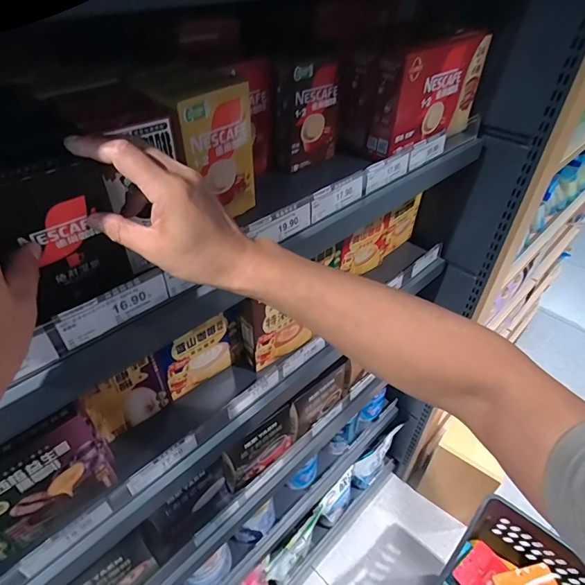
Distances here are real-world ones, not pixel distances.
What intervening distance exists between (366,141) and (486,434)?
0.477m

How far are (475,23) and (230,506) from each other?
937 mm

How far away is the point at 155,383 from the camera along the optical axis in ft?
1.949

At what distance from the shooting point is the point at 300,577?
48.68 inches

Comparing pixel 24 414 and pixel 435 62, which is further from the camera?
pixel 435 62

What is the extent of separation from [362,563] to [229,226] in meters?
1.419

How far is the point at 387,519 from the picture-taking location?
1.452 metres

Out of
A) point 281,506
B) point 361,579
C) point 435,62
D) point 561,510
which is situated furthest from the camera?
point 361,579

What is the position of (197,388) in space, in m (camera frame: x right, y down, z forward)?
(-0.155, 0.156, 0.668)

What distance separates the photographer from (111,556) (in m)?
0.608

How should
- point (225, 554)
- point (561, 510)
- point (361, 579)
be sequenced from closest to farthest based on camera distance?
1. point (561, 510)
2. point (225, 554)
3. point (361, 579)

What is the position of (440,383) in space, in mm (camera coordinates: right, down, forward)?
(122, 75, 338)

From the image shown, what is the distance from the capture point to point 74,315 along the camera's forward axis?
348mm

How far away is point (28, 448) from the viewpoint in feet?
1.393

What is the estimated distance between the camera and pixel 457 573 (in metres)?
1.029

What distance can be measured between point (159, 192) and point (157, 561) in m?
0.680

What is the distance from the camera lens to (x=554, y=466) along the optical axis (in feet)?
0.892

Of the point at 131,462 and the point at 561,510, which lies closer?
the point at 561,510

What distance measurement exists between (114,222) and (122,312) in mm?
98

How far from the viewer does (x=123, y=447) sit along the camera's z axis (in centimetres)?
59.3

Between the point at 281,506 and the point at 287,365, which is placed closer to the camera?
the point at 287,365

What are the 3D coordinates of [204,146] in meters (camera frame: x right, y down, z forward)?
(-0.094, -0.157, 0.440)

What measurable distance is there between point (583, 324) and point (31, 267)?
252.2 centimetres
